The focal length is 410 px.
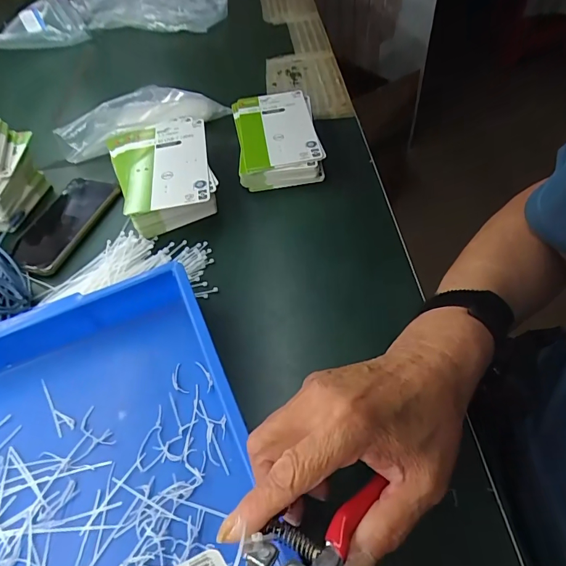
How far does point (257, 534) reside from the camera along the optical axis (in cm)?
20.9

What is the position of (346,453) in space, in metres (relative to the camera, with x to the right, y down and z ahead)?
(0.033, 0.088, 0.211)

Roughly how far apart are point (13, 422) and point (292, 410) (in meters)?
0.271

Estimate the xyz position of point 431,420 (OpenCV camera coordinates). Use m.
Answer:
(0.084, 0.077, 0.231)

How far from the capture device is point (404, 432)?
0.221 metres

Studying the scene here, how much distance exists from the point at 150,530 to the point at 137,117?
55.4 cm

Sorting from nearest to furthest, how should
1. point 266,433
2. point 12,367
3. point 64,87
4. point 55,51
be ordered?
point 266,433 → point 12,367 → point 55,51 → point 64,87

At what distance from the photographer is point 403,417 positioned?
0.224 meters

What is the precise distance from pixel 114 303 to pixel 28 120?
1.168m

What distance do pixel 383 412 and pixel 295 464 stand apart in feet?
0.180

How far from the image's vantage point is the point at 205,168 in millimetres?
501

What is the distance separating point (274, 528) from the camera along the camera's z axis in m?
0.218

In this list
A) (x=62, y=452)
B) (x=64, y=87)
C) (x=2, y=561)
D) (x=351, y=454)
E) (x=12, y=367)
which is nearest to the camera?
(x=351, y=454)

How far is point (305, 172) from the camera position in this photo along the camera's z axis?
1.701 ft

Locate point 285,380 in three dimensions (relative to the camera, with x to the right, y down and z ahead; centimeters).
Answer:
(0.3, 9.0, 37.7)

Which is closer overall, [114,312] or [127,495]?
[127,495]

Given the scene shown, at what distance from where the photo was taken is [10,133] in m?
0.554

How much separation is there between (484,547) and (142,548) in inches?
10.09

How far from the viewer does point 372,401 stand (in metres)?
0.223

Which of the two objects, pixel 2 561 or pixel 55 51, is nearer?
pixel 2 561

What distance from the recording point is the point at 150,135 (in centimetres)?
57.6

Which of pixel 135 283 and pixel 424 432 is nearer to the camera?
pixel 424 432

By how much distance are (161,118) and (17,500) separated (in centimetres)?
50.6
